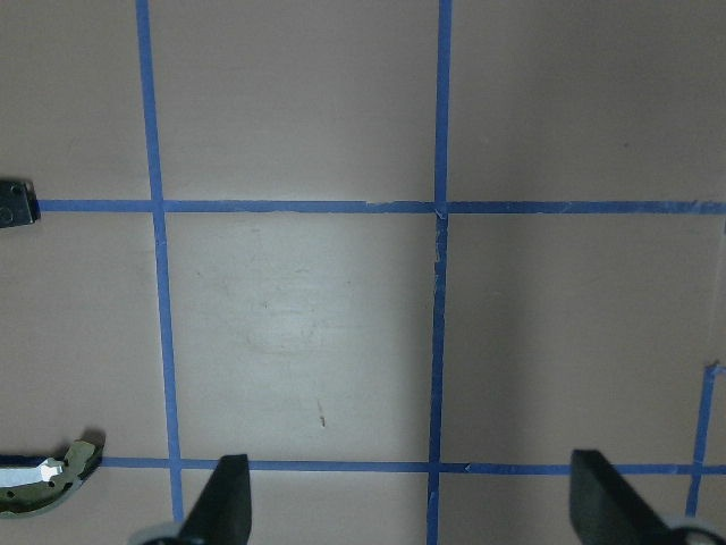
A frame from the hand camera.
Work out how far pixel (x=32, y=191) is from pixel (x=540, y=53). Measure in cm. Digits only. Answer: 43.6
How far into the scene is pixel (x=379, y=404), counting from the camera? Measure in cm. Digits only. Answer: 47.5
Range to pixel (x=357, y=98)? Measure in cm. Digits only. Answer: 42.5
